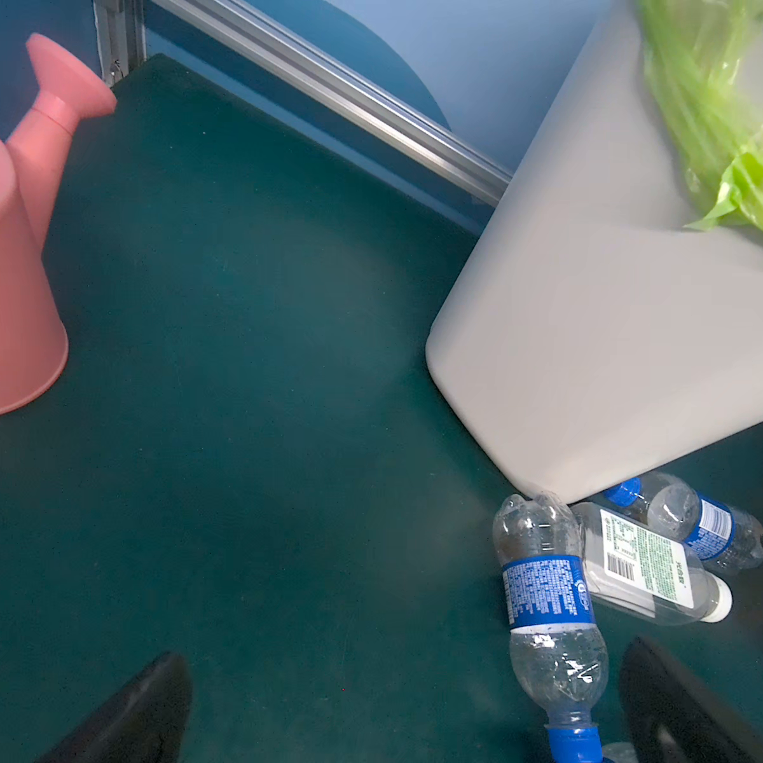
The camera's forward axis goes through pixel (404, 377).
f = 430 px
vector from the fingertips to the white label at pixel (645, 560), camera axes (x right, y down, z forward), in inches? (8.0, 2.1, 10.0)
Find x, y, z, in inches, such that the blue-capped bottle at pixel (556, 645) is at the fingertip point plus (x, y, z) along the camera axes x right, y down, z forward. (4.0, 3.2, 7.1)
